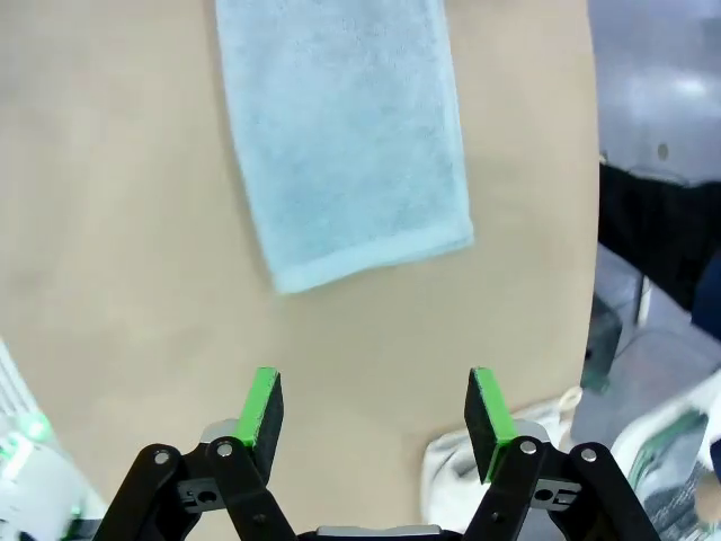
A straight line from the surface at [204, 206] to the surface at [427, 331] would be 217 mm long.
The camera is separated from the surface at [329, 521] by 432 mm.
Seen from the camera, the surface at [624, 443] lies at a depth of 554 mm.
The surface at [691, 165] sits 1459 mm from the camera.
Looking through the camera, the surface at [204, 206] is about 282 mm away.
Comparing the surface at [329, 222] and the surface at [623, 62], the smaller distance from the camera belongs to the surface at [329, 222].
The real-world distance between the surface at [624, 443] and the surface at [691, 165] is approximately 1680 mm.
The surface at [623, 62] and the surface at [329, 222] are 1617 mm apart.
